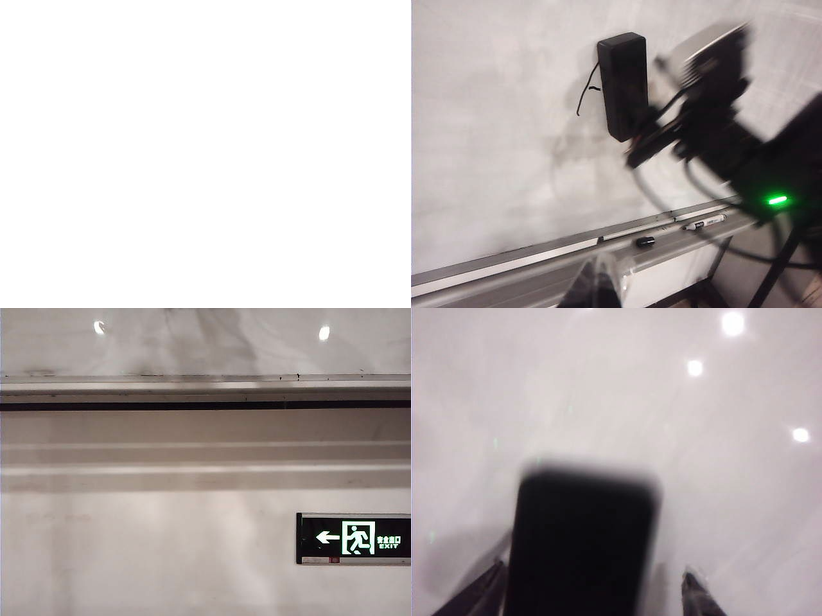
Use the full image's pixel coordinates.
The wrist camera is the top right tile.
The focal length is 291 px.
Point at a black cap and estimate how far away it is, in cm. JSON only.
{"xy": [646, 241], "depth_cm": 54.0}
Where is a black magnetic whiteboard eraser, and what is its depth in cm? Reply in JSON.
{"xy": [624, 84], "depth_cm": 33.1}
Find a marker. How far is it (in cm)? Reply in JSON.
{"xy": [704, 223], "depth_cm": 63.6}
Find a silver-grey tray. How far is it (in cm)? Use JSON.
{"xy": [538, 257], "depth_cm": 43.8}
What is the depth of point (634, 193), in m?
0.499
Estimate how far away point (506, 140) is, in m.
0.323
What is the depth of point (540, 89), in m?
0.313
